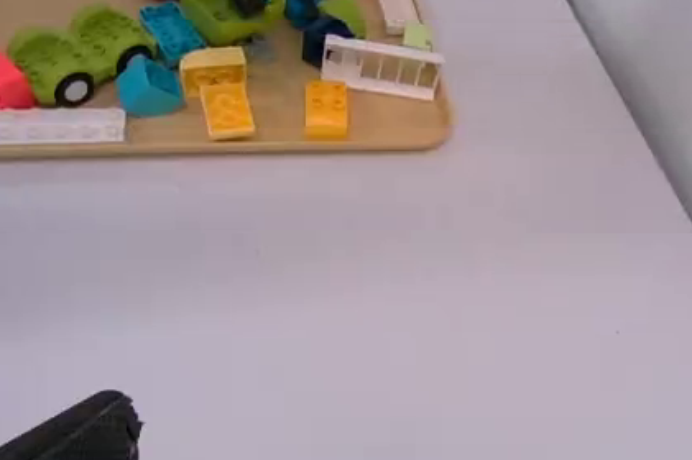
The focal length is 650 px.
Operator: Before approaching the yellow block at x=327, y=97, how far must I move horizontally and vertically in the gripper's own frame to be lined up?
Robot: 9.3 cm to the left; 8.3 cm down
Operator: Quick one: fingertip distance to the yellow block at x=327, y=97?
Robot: 42.9 cm
